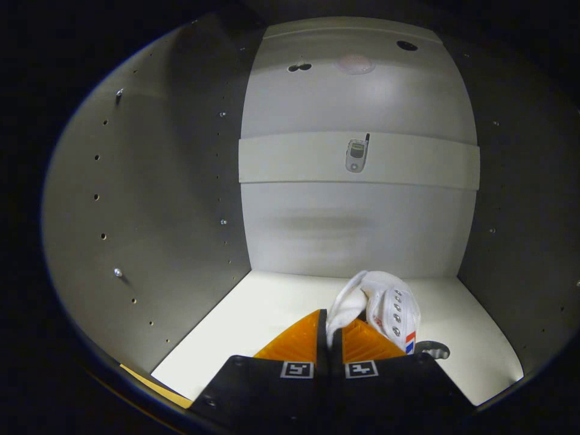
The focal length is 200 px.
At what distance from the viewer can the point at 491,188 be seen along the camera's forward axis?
13.7 centimetres

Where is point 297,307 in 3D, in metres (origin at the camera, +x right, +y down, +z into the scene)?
(0.004, 0.111, 0.194)

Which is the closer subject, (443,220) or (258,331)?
(258,331)

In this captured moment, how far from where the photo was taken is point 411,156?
19.3 centimetres

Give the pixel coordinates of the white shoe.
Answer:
[384,305]

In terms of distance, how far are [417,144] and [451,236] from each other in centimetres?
14.6

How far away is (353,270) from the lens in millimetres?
253

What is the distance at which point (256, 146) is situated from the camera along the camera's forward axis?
252 millimetres

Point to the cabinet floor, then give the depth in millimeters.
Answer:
(254, 314), 186 millimeters

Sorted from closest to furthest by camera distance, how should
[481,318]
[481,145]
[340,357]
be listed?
[340,357] < [481,318] < [481,145]

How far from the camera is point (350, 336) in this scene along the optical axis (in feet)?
0.29

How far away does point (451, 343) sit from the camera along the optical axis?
0.10 metres

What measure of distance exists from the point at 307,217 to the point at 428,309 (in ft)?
0.64

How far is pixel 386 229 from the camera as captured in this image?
225 millimetres

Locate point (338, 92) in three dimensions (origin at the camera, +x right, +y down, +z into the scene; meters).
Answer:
(0.051, -0.188, 0.203)

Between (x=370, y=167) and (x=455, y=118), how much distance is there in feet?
0.49

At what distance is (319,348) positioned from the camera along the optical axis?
3.14 inches

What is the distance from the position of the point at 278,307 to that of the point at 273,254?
0.334ft

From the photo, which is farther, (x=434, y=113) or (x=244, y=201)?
(x=244, y=201)
